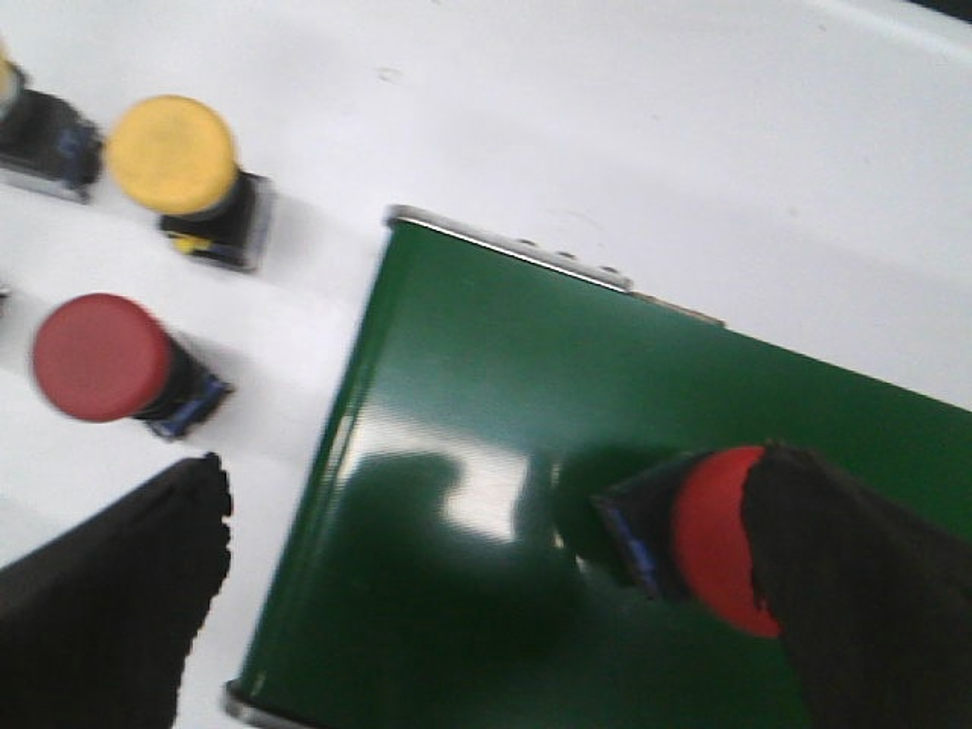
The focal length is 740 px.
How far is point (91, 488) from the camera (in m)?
0.28
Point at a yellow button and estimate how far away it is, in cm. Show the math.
Pixel: (170, 155)
Opposite edges: (128, 111), (218, 201)
Size in the image = sqrt((218 - 128)**2 + (201 - 111)**2) = 127 px
Real size ~ 3.8 cm
Depth = focal length * real size / size in the image = 740 * 3.8 / 127 = 22.1 cm
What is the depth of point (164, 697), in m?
0.09
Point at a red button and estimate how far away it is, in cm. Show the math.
Pixel: (102, 353)
Opposite edges: (102, 293), (102, 421)
Size in the image = 421 - 293 = 128 px
Real size ~ 3.7 cm
Depth = focal length * real size / size in the image = 740 * 3.7 / 128 = 21.4 cm
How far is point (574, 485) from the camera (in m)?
0.23
